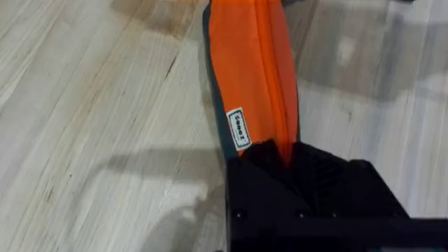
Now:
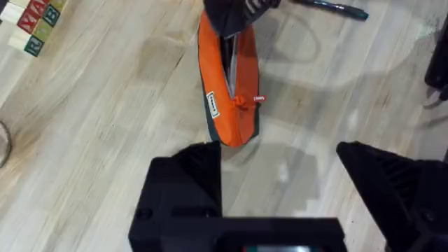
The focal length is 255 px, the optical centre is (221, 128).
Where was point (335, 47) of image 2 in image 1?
[383, 37]
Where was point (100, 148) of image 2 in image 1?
[50, 216]
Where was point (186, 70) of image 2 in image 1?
[184, 79]
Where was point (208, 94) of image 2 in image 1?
[230, 112]
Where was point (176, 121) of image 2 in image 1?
[175, 159]
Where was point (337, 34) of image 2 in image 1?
[382, 21]
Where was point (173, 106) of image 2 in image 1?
[168, 135]
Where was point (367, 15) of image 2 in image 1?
out of view
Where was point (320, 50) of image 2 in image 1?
[365, 43]
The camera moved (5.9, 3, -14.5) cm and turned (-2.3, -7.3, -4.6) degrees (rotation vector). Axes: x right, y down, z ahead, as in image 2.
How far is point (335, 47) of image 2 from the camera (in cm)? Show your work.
In image 1: (383, 37)
Lens distortion: small
Corrected for the turn = (383, 37) rotated by (2.3, 7.3, 4.6) degrees = (444, 32)
Parallax in x = 444 - 335 = 109 px
Pixels from centre = 444 - 221 = 223 px
Depth = (focal length × move right - pixels from centre × move ahead) / parallax = (255 × 5.9 - 223 × (-14.5)) / 109 = (1504.5 - (-3233.5)) / 109 = 4738 / 109 = 43.5 cm
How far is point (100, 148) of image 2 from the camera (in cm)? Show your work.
In image 1: (50, 216)
Lens distortion: small
Corrected for the turn = (50, 216) rotated by (2.3, 7.3, 4.6) degrees = (90, 187)
Parallax in y = 187 - 148 = 39 px
Pixels from centre = 187 - 128 = 59 px
Depth = (focal length × move down - pixels from centre × move ahead) / parallax = (255 × 3 - 59 × (-14.5)) / 39 = (765 - (-855.5)) / 39 = 1620.5 / 39 = 41.6 cm
